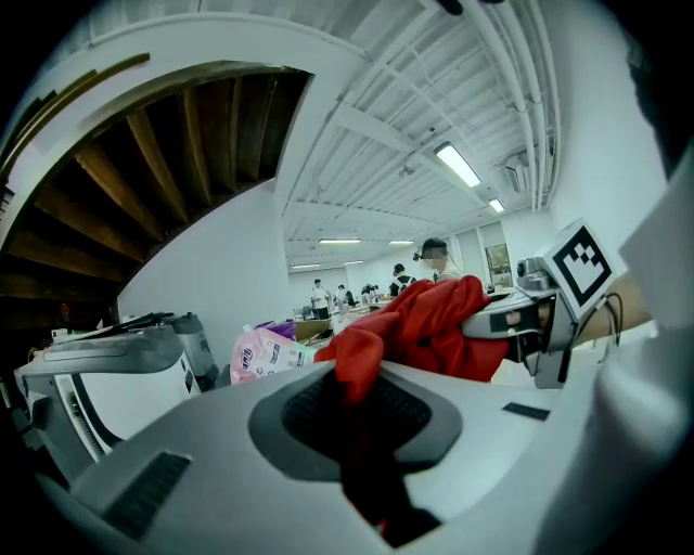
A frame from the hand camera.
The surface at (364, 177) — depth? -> ~2.09 meters
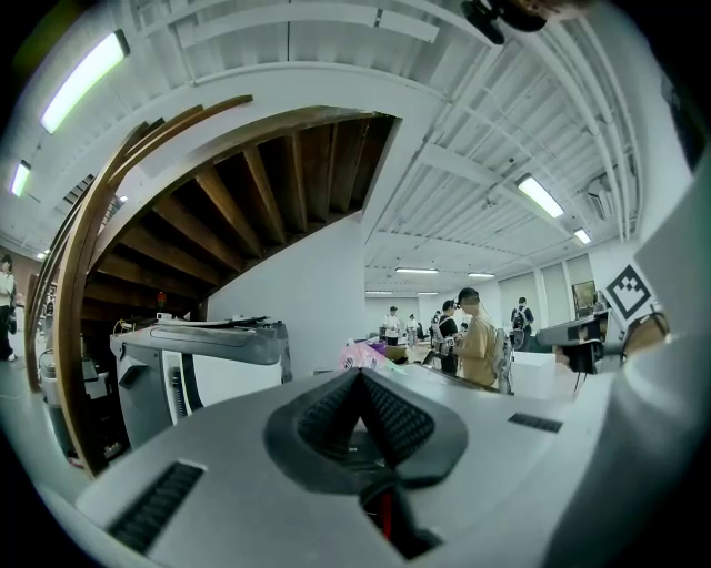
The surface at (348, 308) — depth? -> ~1.88 meters
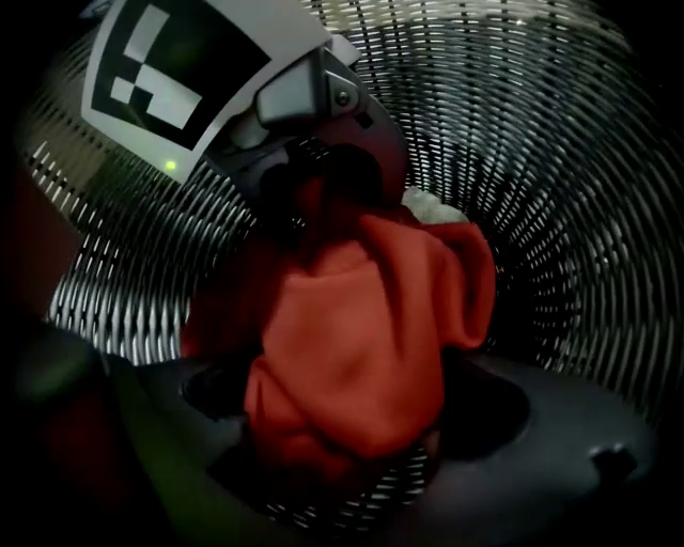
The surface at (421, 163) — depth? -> ~0.20 meters
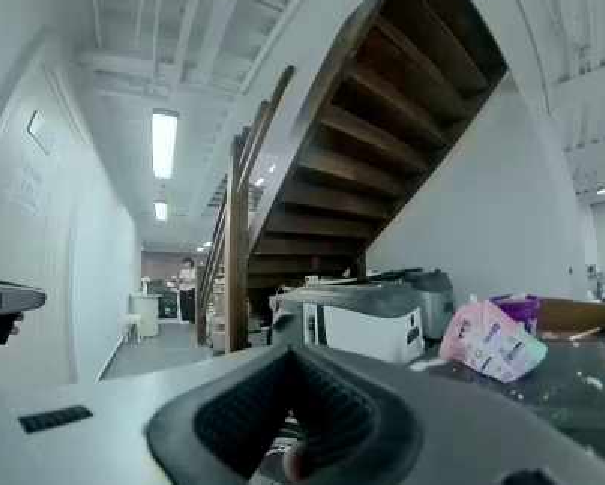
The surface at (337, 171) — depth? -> ~1.42 meters
